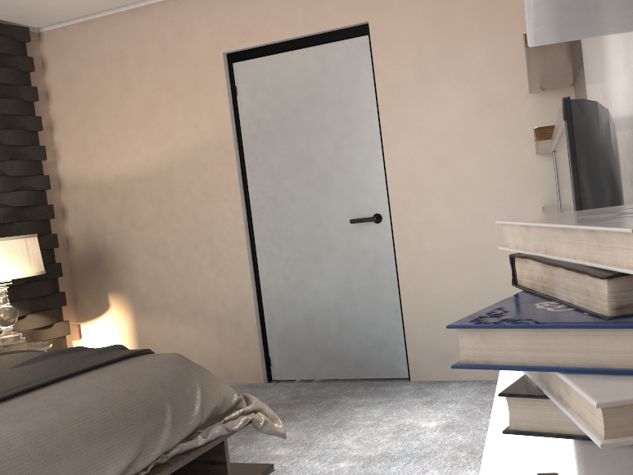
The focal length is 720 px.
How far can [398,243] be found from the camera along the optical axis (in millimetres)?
4141

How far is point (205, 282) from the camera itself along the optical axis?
4.79 meters

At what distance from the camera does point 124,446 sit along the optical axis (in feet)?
7.87

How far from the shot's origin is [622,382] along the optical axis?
337 millimetres

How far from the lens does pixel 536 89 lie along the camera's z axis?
11.8 feet

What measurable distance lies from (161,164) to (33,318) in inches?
50.9

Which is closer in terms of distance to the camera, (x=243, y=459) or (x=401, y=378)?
(x=243, y=459)

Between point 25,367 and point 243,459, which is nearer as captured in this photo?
point 25,367

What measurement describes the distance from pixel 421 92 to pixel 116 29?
2191 millimetres

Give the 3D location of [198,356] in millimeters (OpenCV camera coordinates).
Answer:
(-769, 783, 4870)

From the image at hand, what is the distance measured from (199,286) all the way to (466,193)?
190 cm

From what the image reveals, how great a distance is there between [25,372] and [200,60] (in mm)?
2583

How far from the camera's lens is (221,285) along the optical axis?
186 inches

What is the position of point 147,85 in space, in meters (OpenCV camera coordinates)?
(-1.10, -1.00, 4.85)

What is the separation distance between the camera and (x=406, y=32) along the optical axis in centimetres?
399

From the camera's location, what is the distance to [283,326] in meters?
4.61

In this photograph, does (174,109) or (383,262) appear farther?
(174,109)

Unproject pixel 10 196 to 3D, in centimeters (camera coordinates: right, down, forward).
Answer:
(-194, -26, 484)

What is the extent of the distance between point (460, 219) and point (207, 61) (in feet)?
6.27

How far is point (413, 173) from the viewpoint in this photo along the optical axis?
4.06m

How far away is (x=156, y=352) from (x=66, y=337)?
0.69 metres

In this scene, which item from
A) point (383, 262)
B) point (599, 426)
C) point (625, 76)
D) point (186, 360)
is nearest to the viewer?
point (599, 426)

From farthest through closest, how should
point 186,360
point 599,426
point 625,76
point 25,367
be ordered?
point 186,360 → point 25,367 → point 625,76 → point 599,426
